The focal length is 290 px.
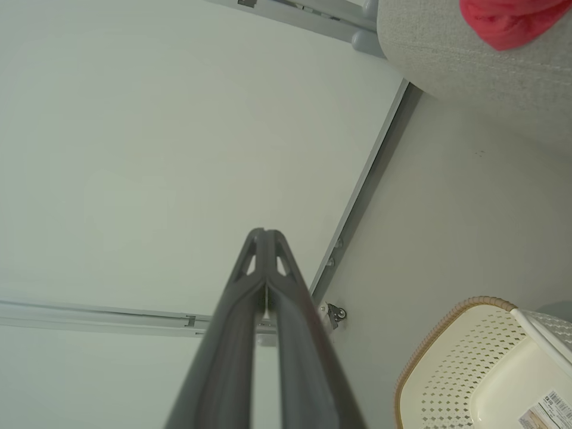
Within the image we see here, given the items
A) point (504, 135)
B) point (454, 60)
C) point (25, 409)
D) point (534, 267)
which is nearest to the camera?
point (454, 60)

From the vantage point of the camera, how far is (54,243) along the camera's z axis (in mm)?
800

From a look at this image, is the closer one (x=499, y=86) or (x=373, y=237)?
(x=499, y=86)

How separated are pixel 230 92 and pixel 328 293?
30.36 inches

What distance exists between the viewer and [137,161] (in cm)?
72.6

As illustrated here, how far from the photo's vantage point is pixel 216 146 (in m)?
0.749

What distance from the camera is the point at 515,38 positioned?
7.43 inches

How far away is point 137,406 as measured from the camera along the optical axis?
2.358 ft

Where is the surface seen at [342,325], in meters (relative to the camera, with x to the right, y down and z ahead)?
(0.184, 0.365, 0.988)

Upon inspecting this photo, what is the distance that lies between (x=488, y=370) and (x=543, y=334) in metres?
0.194

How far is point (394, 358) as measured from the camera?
74.6 cm

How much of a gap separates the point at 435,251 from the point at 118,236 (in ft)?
2.764

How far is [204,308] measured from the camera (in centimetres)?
104.5

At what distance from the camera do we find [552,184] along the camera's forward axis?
47.7cm

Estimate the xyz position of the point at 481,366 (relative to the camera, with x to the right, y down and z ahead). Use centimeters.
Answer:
(29.6, 23.1, 46.6)

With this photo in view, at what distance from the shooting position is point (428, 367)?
1.546 feet

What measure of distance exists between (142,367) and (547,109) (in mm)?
985

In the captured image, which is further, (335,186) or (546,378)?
(335,186)

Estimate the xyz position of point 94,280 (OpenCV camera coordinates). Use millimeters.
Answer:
(-629, 220, 896)

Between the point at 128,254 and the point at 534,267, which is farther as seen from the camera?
the point at 128,254

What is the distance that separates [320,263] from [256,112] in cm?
55.6

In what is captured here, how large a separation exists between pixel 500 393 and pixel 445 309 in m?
0.174

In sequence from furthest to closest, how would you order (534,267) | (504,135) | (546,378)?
(504,135) → (534,267) → (546,378)
